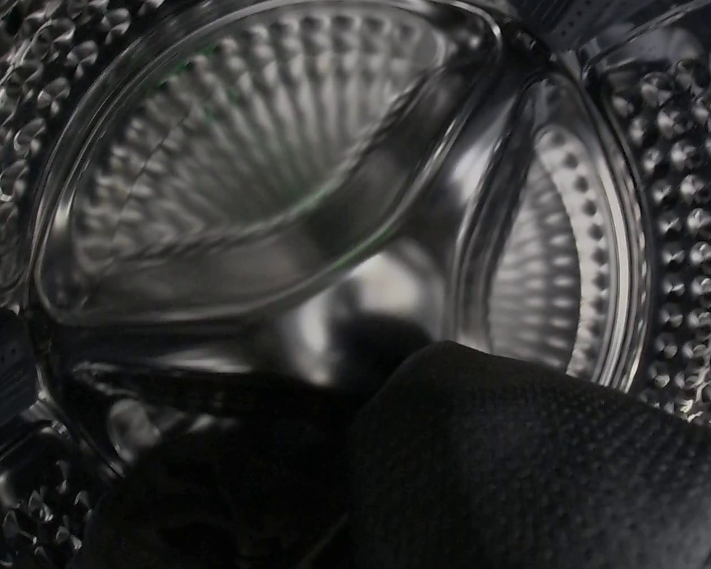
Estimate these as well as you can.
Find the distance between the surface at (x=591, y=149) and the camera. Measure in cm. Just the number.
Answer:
18.9
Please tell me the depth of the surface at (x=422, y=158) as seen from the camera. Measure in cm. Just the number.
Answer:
15.1
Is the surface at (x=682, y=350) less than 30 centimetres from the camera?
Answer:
Yes
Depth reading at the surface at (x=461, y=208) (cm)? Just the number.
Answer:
14.9
